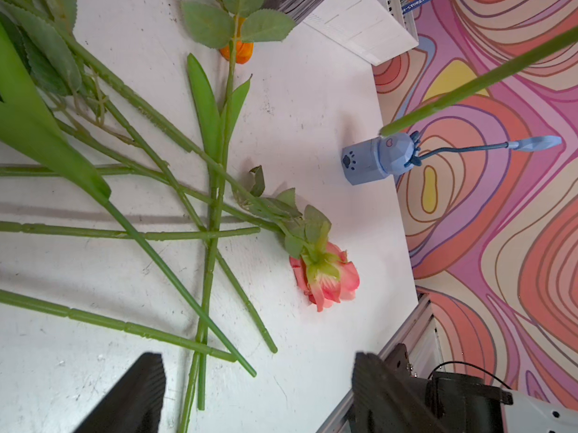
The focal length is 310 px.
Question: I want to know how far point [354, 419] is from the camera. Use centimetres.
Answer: 40.5cm

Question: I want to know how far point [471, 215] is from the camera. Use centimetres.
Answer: 66.0cm

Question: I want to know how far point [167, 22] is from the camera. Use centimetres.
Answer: 25.4cm

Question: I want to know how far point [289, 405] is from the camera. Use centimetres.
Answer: 32.6cm

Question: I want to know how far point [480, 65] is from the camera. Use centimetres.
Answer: 61.4cm

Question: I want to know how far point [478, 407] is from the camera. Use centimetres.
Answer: 38.2cm

